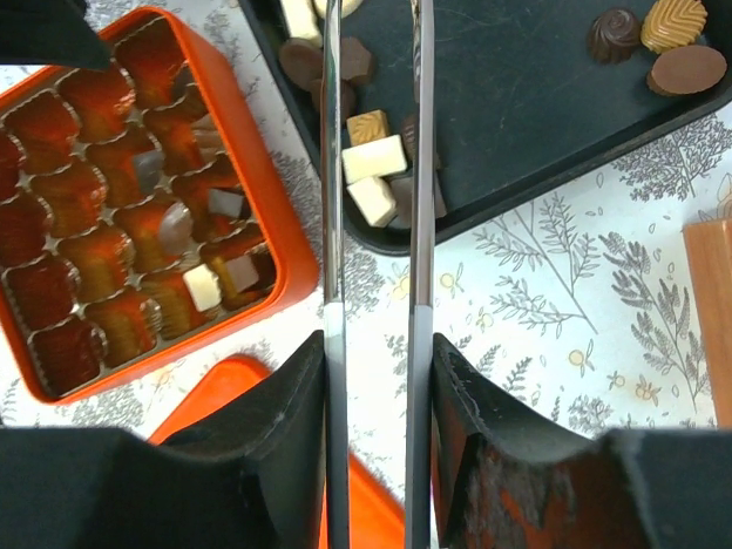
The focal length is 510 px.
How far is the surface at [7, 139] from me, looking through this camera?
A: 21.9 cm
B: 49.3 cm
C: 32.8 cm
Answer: C: 32.8 cm
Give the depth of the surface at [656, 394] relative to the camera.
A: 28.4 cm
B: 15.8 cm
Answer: A: 28.4 cm
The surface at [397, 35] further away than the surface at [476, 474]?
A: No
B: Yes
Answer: B: Yes
